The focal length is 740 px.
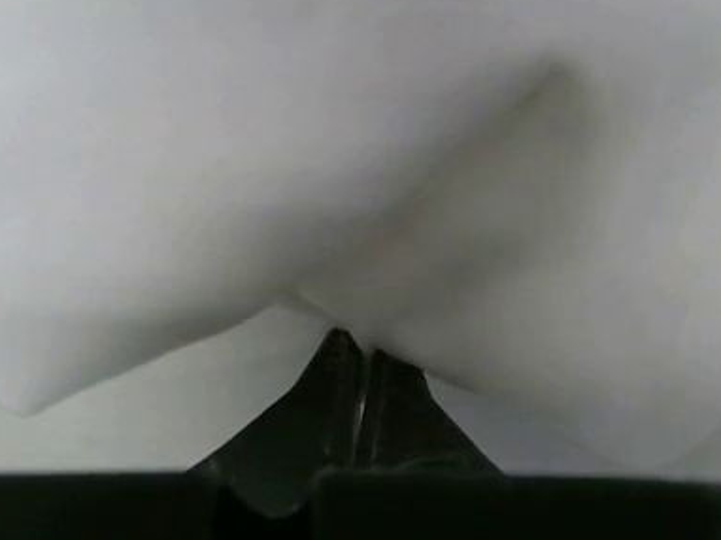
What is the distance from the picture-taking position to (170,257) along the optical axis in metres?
0.14

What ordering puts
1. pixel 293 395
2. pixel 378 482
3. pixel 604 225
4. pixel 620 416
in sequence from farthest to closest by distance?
pixel 620 416 > pixel 604 225 > pixel 293 395 > pixel 378 482

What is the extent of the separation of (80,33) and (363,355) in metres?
0.07

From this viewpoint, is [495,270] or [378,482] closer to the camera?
[378,482]

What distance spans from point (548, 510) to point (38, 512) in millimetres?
23

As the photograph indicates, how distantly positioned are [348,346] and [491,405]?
1.50 inches

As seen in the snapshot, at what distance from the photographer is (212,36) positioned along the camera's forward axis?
0.393ft

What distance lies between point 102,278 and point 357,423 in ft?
0.23

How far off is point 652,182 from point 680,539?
0.10 m

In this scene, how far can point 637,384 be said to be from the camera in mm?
146

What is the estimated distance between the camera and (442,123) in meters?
0.12

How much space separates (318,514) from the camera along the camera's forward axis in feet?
0.13

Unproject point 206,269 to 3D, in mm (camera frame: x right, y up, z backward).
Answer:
(-29, 0, -141)

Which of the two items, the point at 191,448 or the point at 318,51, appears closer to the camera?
the point at 318,51

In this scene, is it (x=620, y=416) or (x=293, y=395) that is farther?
(x=620, y=416)

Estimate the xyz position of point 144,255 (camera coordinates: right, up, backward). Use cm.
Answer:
(-4.0, 0.3, -14.0)

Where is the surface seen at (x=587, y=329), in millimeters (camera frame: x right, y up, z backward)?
(44, -11, -141)

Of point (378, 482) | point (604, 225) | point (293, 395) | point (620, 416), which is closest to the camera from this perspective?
point (378, 482)

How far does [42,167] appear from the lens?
0.438 feet

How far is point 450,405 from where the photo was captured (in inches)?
6.03

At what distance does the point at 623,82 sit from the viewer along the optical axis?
0.12 metres

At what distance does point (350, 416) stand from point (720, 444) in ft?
0.33

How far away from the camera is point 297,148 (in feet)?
0.42
